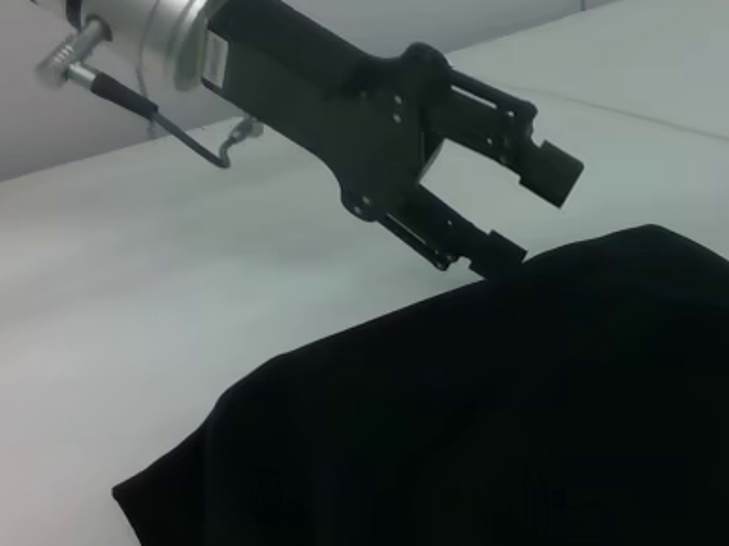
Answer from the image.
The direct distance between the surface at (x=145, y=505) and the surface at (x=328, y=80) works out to 16.8 centimetres.
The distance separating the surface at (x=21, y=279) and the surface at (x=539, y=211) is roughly 28.8 centimetres.
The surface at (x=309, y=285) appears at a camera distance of 56.5 centimetres.
